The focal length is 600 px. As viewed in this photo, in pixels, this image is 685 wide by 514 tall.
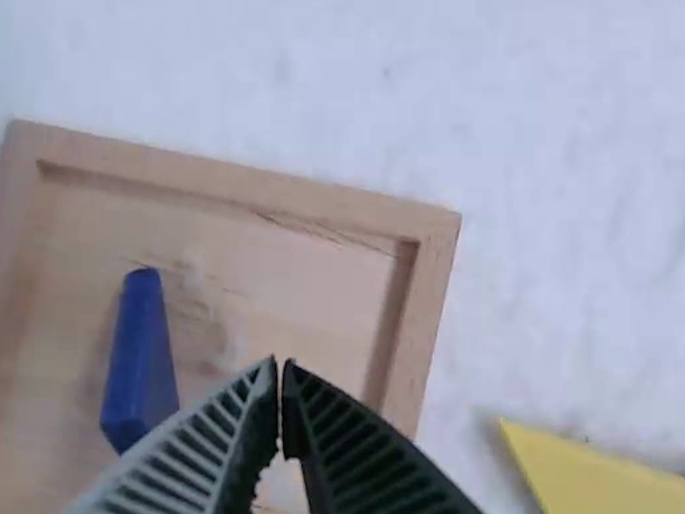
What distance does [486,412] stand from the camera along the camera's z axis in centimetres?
16.0

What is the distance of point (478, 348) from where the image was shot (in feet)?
0.528

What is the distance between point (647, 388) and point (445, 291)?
5.9 centimetres

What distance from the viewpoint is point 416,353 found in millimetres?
158

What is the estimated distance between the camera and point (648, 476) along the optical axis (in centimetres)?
15.4

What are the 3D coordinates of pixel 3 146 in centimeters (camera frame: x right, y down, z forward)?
(-9.1, -2.9, 15.7)

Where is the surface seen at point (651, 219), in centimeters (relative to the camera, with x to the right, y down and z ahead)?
(8.2, -1.0, 16.6)

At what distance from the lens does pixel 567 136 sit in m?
0.166

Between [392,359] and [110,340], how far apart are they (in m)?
0.075

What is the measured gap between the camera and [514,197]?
0.539 feet

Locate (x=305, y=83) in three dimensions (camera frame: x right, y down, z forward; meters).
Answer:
(-0.010, -0.047, 0.164)

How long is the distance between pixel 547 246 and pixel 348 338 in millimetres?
59

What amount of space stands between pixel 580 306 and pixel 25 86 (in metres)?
0.160

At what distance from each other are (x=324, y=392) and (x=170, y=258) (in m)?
0.068

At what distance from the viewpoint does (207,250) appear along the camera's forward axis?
0.159 metres

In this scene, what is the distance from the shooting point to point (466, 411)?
0.523ft

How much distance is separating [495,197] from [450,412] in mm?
59

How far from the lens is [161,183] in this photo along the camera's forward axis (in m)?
0.156
